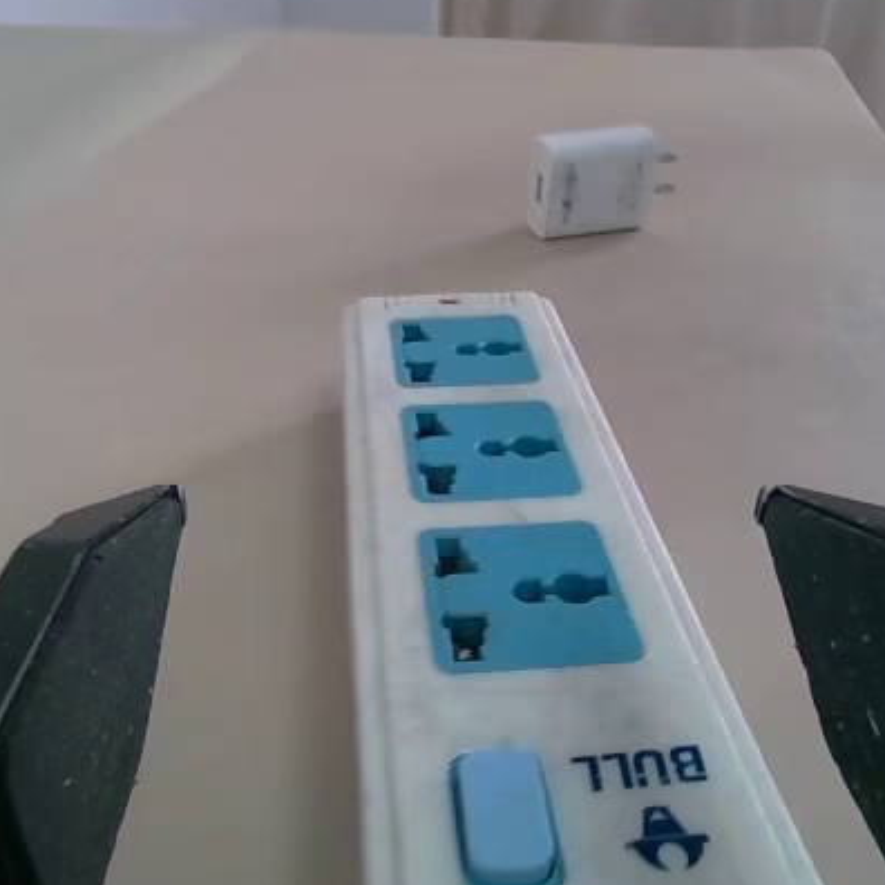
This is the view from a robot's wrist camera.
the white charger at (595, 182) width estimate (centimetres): 5
